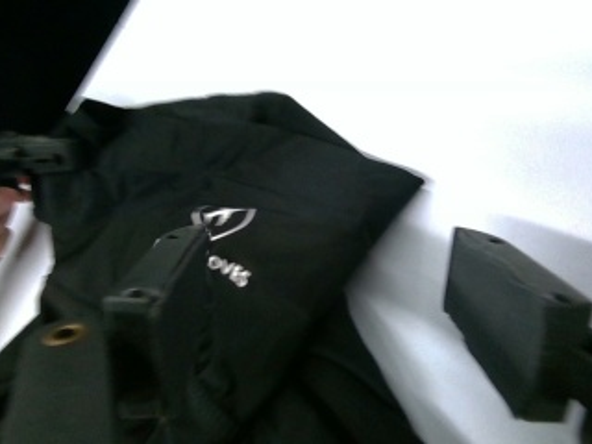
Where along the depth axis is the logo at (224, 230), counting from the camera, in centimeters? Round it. 20 cm, roughly.
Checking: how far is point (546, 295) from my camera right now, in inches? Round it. The depth is 3 in.
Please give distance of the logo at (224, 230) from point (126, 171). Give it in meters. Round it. 0.13 m
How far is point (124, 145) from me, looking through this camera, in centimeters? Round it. Maybe 30 cm.
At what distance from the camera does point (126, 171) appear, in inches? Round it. 11 in or so.
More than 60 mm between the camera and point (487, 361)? Yes
